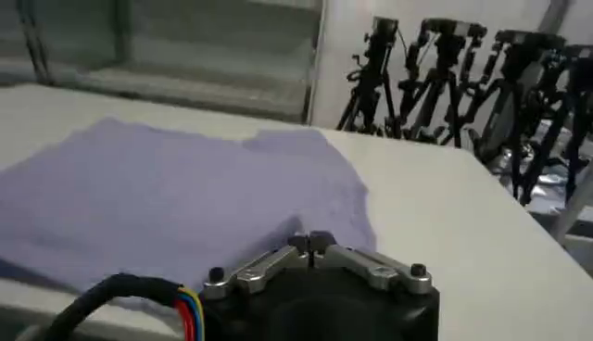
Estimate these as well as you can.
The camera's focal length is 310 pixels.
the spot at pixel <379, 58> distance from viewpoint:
1168 millimeters
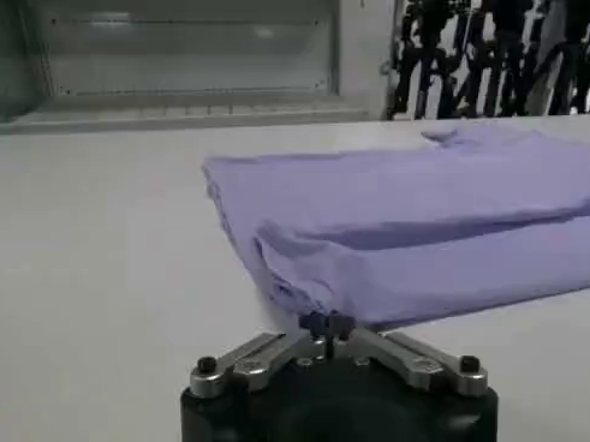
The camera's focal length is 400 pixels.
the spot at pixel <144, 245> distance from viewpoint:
288 millimeters
